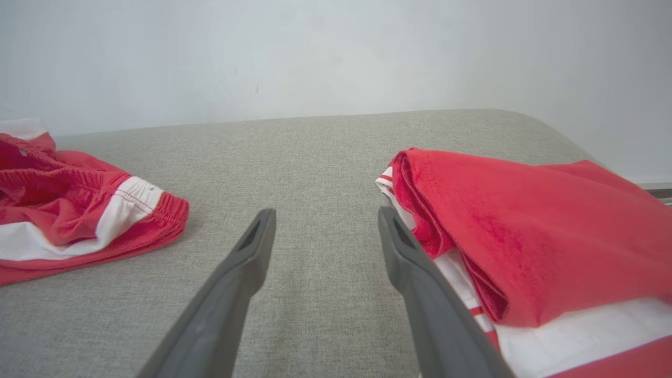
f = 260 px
Camera-to-spot at pixel (316, 277) range in metres? Return JSON.
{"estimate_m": 0.157}

Need depth of the spot at pixel (476, 17) from the camera. [metres] Return JSON.
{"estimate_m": 0.420}

Tell me the distance between the spot at pixel (476, 17) and the spot at pixel (480, 123). [metres] Return JSON.
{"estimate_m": 0.226}

I want to know how far the spot at pixel (106, 269) is from the camera. [metres] Return JSON.
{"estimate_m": 0.167}

Is the spot at pixel (367, 151) more in the foreground than the spot at pixel (102, 179)? Return JSON.
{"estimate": false}

Find the depth of the spot at pixel (368, 297). [metres] Return JSON.
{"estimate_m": 0.148}

